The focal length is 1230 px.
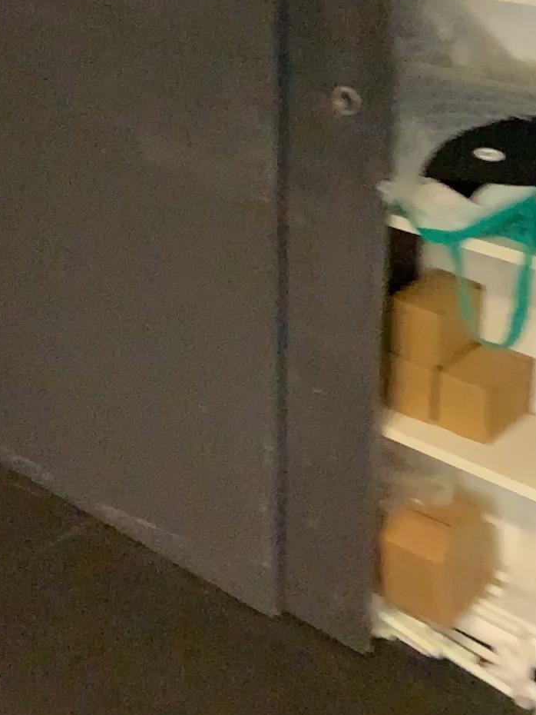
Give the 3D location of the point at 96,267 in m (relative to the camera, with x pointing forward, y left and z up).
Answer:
(2.44, 0.34, 0.18)

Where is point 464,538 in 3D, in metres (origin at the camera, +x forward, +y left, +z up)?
(2.27, -0.36, -0.33)

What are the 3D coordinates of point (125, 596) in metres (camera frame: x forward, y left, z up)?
(2.52, 0.28, -0.47)

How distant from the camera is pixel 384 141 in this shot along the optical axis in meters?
1.95

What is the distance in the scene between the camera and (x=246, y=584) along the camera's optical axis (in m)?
2.47

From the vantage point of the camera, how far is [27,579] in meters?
2.56

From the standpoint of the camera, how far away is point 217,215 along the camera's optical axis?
215cm

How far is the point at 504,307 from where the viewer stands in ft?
6.64

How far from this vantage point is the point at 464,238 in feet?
6.33

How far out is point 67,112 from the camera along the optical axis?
7.67 ft

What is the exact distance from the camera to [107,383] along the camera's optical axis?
100 inches

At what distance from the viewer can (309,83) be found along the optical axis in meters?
1.93

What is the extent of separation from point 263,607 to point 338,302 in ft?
2.29
